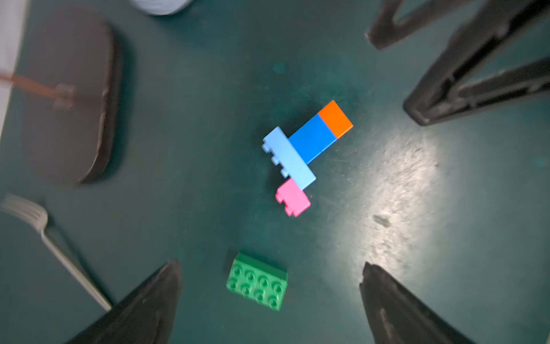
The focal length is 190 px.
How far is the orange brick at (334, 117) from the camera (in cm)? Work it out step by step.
Physical size ≈ 2.9 cm
Edge pixels: (325, 106), (345, 132)
Size in the image = √((345 − 325)² + (132 − 106)²) = 33 px
Distance from the camera = focal length × physical size ÷ size in the image = 190 × 2.9 ÷ 33 = 16.7 cm
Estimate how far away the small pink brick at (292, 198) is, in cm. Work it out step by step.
Physical size ≈ 3.3 cm
Edge pixels: (281, 185), (302, 211)
Size in the image = √((302 − 281)² + (211 − 185)²) = 33 px
Distance from the camera = focal length × physical size ÷ size in the image = 190 × 3.3 ÷ 33 = 19.0 cm
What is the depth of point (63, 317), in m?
0.26
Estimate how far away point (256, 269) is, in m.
0.22
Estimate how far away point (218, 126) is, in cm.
23.3
